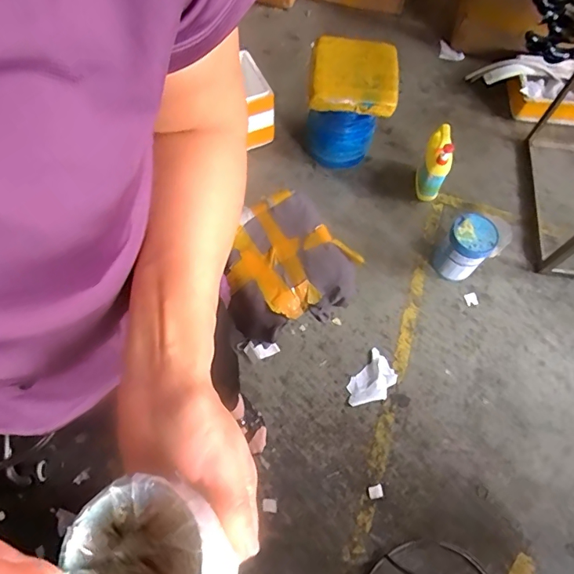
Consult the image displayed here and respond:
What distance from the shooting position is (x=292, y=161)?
145.0 cm

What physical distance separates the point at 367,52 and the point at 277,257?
65.6 centimetres

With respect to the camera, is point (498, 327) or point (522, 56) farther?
point (522, 56)

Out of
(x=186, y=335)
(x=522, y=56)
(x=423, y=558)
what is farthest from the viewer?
(x=522, y=56)

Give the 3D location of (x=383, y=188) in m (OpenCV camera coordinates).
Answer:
(0.320, -0.325, 1.497)

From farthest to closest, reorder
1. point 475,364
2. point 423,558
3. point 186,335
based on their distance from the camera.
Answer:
point 475,364 > point 423,558 > point 186,335

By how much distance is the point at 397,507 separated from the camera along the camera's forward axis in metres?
1.111

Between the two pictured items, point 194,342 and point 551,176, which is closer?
point 194,342

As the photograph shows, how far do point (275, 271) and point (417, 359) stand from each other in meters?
0.523

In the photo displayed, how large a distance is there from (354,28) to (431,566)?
1.716m

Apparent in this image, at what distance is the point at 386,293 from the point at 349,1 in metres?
1.116

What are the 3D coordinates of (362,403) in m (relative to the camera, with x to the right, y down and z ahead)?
(0.202, 0.312, 1.213)

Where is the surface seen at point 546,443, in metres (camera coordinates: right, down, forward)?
(0.669, 0.402, 1.166)

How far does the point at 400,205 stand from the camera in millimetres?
1426

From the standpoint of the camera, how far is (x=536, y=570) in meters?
1.064

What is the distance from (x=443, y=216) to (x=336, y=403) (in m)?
0.675

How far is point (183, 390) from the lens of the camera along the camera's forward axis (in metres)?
0.272

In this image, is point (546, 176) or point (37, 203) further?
point (546, 176)

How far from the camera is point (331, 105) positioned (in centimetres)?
121.3

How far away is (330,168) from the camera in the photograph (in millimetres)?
1454

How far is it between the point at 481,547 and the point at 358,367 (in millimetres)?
511

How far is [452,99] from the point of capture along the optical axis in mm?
1537

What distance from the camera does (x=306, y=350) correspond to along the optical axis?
127.3cm
